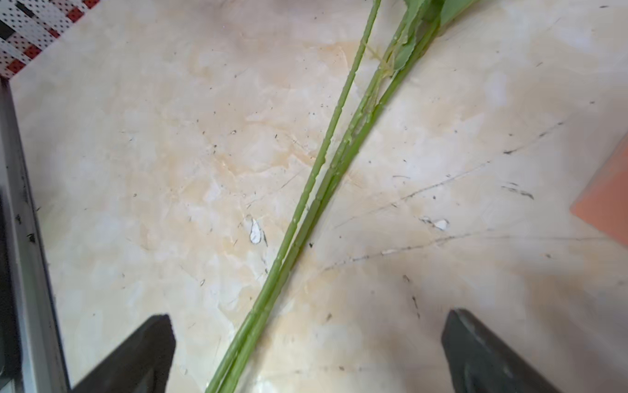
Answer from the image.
As seen in the photo, which lies farther from the camera: point [385, 334] or point [281, 233]?
point [281, 233]
Point [74, 191] closer than 20 cm to the lens?
nope
What is the distance between the camera and point [368, 345] (cm)?
17.7 cm
